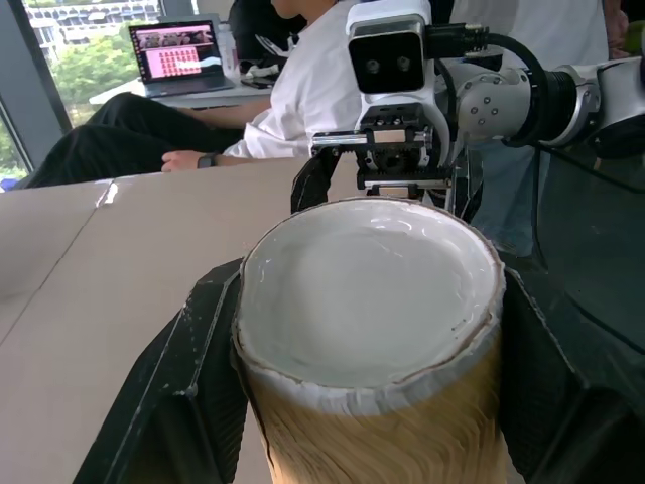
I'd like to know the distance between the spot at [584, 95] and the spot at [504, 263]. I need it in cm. 30.0 cm
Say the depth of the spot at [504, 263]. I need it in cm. 7.8 cm
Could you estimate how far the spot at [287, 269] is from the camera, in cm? 8.2 cm
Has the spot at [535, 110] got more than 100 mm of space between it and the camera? Yep
